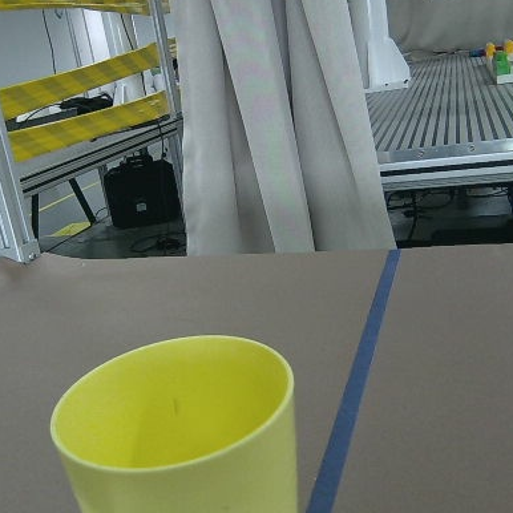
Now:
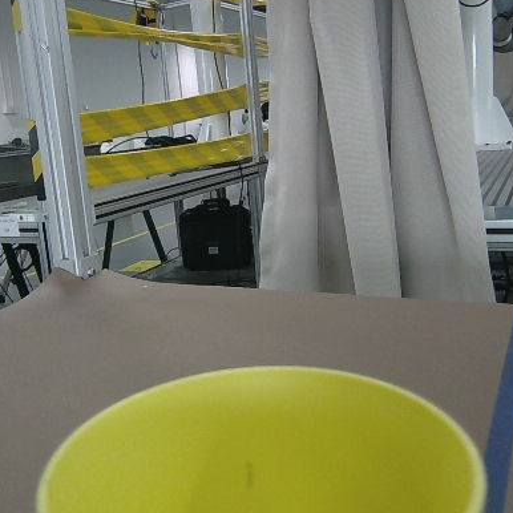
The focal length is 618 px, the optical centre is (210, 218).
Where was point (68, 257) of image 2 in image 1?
[9, 245]
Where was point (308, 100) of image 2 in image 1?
[214, 68]
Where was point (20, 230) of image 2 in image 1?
out of view
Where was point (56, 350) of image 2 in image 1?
[14, 332]
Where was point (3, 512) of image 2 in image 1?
[0, 464]
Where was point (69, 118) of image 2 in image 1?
out of view
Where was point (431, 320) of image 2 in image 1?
[322, 270]
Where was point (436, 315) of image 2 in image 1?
[326, 265]
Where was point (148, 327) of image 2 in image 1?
[91, 302]
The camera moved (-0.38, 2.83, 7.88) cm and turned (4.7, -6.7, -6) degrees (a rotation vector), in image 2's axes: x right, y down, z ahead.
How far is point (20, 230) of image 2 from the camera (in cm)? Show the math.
In image 1: out of view, so can't triangulate
Estimated depth ≈ 145.3 cm
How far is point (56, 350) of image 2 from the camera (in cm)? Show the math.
In image 1: (14, 332)
Lens distortion: small
With the camera's turn undone = (14, 332) rotated by (-4.7, 6.7, 6) degrees = (75, 364)
Disparity in x = 75 − 56 = 19 px
Pixels from centre = 75 − 210 = -135 px
Depth = (focal length × move right − pixels from centre × move ahead) ÷ disparity = (618 × (-0.38) − (-135) × 7.88) ÷ 19 = (-234.84 − (-1063.8)) ÷ 19 = 828.96 ÷ 19 = 43.6 cm
